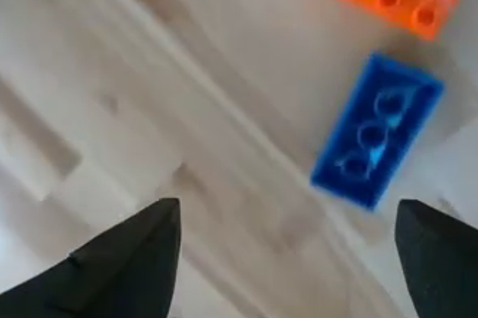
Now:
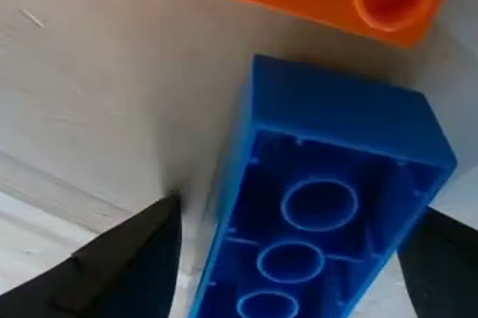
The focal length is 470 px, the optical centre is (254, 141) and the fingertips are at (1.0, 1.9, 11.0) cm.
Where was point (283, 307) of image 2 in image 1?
[361, 174]
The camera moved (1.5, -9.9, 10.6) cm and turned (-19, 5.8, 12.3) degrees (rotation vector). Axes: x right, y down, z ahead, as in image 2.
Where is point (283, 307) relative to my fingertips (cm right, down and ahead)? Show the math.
Same point in image 1: (361, 174)
Lens distortion: small
Without the rotation = (361, 174) rotated by (19, -5.8, -12.3) degrees = (303, -2)
Disparity in y = -2 - 307 = -309 px
Pixels from centre = -2 - 141 = -143 px
Depth = (focal length * move down - pixels from centre * move ahead) / disparity = (470 * (-9.9) - (-143) * 10.6) / (-309) = (-4653 - (-1515.8)) / (-309) = -3137.2 / (-309) = 10.2 cm
Right of the camera = (x - centre x) * depth / focal length = (283 - 254) * 10.2 / 470 = 0.6 cm
Down from the camera = (y - centre y) * depth / focal length = (307 - 141) * 10.2 / 470 = 3.6 cm
Offset = (right, down, depth) - fingertips = (0.6, 3.6, 10.2) - (1.0, 1.9, 11.0) = (-0.4, 1.7, -0.8) cm
Between the fingers? maybe
